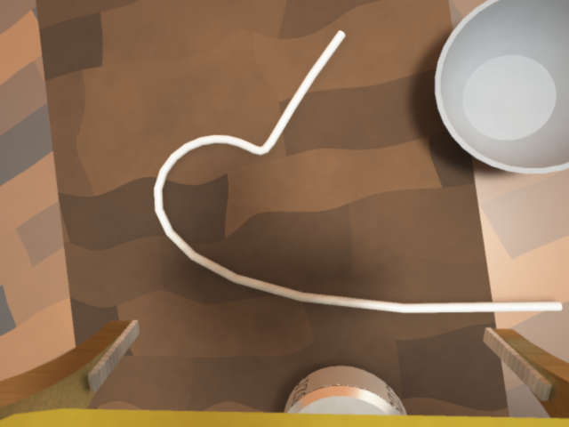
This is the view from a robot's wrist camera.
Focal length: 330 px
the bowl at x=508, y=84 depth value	0.209 metres
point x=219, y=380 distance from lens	0.244 metres
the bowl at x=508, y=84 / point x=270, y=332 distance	0.229 metres
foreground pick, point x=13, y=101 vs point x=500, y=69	point x=500, y=69
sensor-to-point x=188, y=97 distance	0.248 metres
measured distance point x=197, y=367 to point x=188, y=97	0.204 metres
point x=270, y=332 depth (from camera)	0.237 metres
